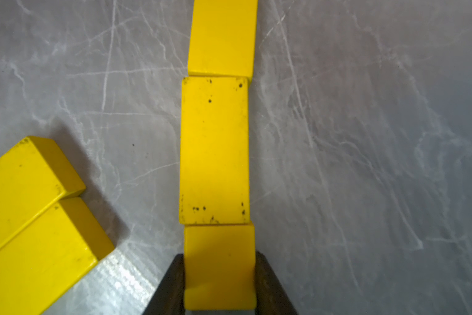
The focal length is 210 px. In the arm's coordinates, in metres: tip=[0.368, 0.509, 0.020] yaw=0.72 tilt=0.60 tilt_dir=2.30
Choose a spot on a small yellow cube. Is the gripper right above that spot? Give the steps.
Small yellow cube: at (219, 242)
Going straight down, the gripper lands at: (222, 265)
Error right in the picture: about -0.001 m
Error up in the picture: about 0.013 m
Picture right, in the arm's axes = (cos(yaw), sin(yaw)) = (cos(0.72), sin(0.72)) = (0.752, 0.659)
Picture up, in the arm's axes = (-sin(yaw), cos(yaw)) = (-0.659, 0.752)
Move = error right * picture right + error up * picture up = -0.001 * (0.752, 0.659) + 0.013 * (-0.659, 0.752) = (-0.009, 0.009) m
New position = tip + move = (0.368, 0.509) + (-0.009, 0.009) = (0.359, 0.518) m
Length of the move = sqrt((-0.009)^2 + 0.009^2) = 0.013 m
Lined up (within 0.02 m)? 0.013 < 0.02, so yes
